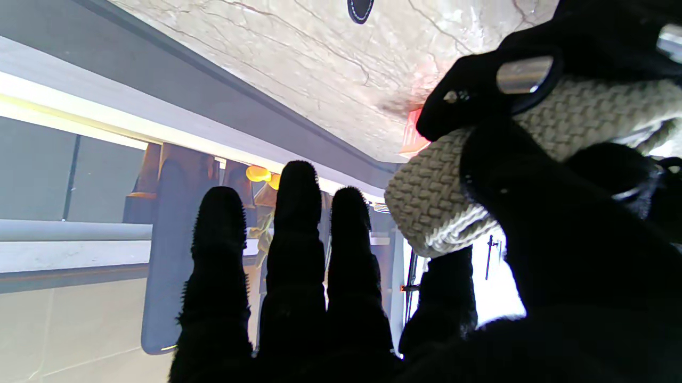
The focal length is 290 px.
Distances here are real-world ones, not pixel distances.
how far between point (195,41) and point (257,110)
It comes to 150mm.
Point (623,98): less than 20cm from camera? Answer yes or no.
Yes
